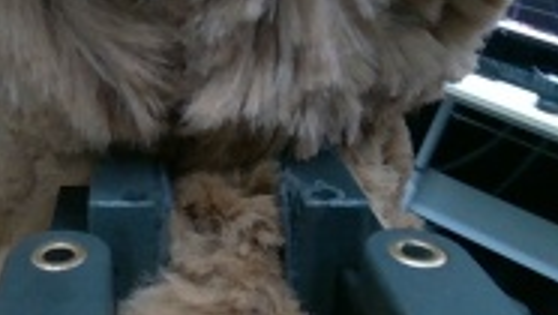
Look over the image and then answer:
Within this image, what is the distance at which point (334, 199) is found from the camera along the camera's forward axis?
0.250 feet

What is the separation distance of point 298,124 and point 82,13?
2.9 centimetres

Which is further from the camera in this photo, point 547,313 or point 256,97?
point 547,313

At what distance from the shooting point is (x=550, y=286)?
2162mm

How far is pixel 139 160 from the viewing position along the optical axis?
8.0 centimetres

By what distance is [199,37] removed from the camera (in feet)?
0.24

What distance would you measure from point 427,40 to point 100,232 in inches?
1.83

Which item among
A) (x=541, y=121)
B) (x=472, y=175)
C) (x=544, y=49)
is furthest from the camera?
(x=472, y=175)

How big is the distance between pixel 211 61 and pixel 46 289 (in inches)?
1.23

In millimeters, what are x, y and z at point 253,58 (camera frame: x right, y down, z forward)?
(-3, -12, 76)

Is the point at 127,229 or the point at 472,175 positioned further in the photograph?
the point at 472,175

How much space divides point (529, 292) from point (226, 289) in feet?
7.48

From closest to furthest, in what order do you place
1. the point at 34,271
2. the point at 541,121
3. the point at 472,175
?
the point at 34,271
the point at 541,121
the point at 472,175

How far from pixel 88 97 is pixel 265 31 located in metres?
0.02

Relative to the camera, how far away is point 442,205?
2070 millimetres

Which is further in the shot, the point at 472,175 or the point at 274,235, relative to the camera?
the point at 472,175

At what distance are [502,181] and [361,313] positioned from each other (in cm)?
206.3

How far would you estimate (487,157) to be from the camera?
2055mm

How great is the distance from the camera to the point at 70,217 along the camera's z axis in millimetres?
79

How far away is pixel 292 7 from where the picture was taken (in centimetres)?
7.4

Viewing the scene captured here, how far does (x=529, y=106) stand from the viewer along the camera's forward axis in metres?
1.59

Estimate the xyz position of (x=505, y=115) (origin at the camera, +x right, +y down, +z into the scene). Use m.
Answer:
(0.487, -0.097, 1.559)

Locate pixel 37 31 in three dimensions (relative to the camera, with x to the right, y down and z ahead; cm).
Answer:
(-2.7, -1.4, 7.0)
